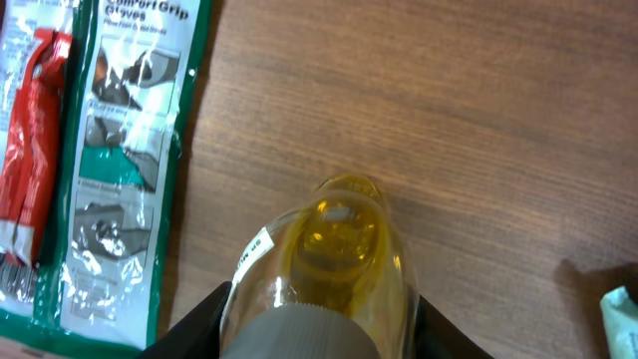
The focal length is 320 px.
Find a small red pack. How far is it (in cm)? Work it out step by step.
Pixel: (27, 176)
Edges: (15, 261), (47, 29)
Size in the image = √((47 − 15)² + (261 − 29)²) = 234 px
Physical size ≈ 14.4 cm
Distance = focal length × physical size ÷ size in the image = 320 × 14.4 ÷ 234 = 19.7 cm
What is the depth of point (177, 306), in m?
0.214
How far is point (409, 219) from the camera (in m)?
0.190
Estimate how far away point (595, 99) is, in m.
0.173
